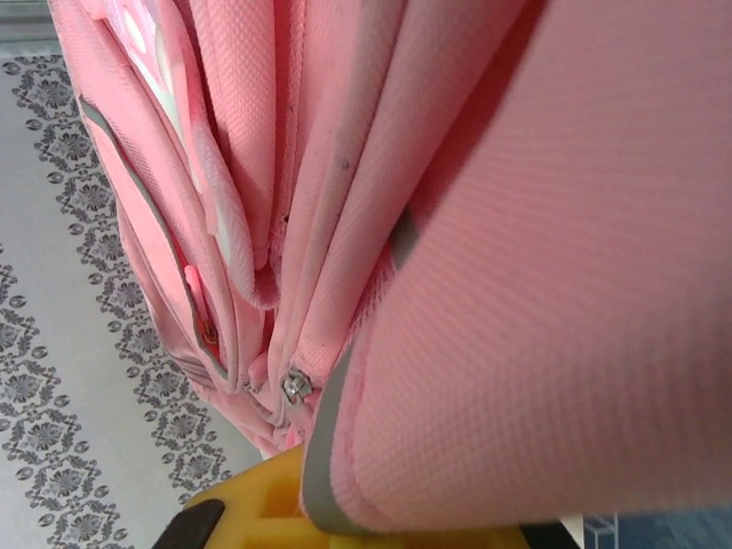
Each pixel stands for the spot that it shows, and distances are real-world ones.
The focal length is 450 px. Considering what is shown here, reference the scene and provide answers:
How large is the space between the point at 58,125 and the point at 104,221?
0.113m

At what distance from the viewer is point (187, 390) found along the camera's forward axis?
1.855 feet

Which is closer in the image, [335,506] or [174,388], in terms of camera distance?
[335,506]

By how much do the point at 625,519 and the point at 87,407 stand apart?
0.565 meters

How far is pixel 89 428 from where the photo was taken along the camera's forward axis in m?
0.515

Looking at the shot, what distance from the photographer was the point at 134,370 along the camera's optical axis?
0.537 meters

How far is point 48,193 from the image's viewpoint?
491 mm

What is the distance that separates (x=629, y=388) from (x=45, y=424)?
0.611 metres

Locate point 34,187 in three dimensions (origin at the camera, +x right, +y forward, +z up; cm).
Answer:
(-36.1, 48.5, 10.1)

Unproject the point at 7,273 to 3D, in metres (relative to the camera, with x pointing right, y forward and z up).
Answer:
(-0.384, 0.476, 0.006)

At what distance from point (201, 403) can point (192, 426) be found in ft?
0.099

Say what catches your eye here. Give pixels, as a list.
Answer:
- student bag (538, 229)

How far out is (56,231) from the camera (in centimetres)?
49.6

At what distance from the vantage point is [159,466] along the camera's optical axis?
552mm

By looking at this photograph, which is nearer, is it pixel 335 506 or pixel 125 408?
pixel 335 506

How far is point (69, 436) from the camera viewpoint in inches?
19.91

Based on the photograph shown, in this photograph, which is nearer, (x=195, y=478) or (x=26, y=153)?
(x=26, y=153)

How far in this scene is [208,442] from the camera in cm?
58.0
